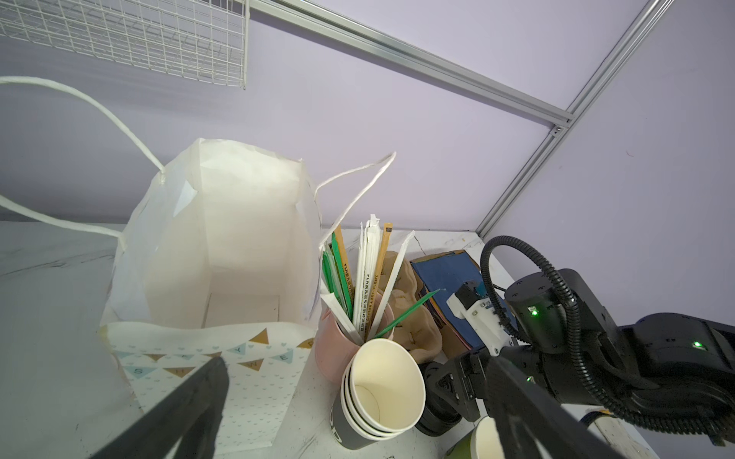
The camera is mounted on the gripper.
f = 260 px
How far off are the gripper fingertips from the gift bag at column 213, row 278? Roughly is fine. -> About 0.40 meters straight-line.
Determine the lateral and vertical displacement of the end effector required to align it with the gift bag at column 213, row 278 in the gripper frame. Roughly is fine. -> Move the gripper 0.24 meters left and 0.17 meters down.
